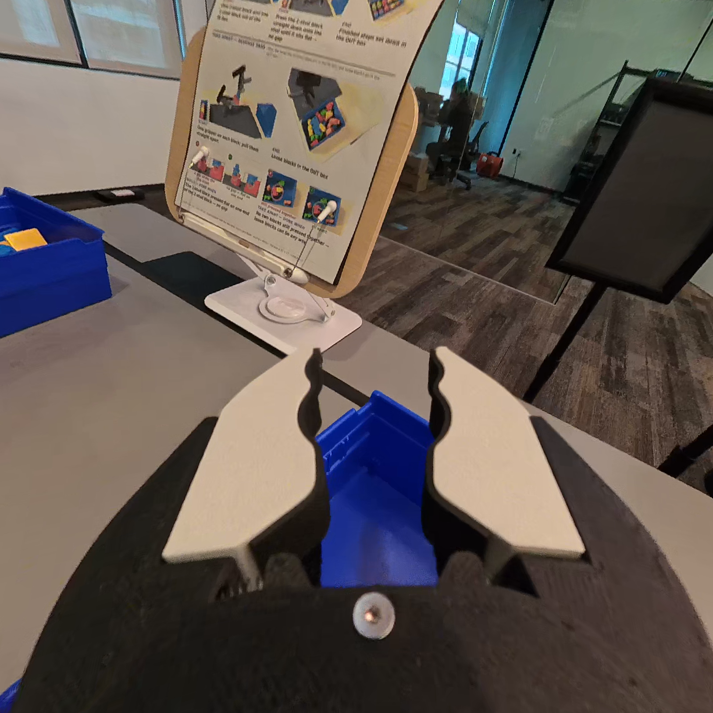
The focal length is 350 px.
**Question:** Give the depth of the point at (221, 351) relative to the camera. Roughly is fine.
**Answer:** From the look of it, the point at (221, 351) is 51 centimetres from the camera.

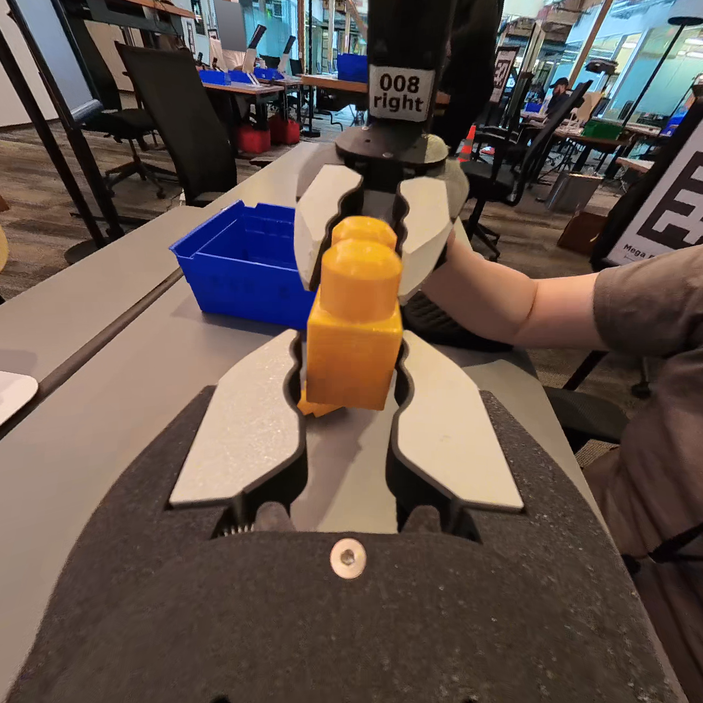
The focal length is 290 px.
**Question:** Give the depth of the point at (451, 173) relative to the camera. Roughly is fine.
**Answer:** From the look of it, the point at (451, 173) is 18 centimetres from the camera.

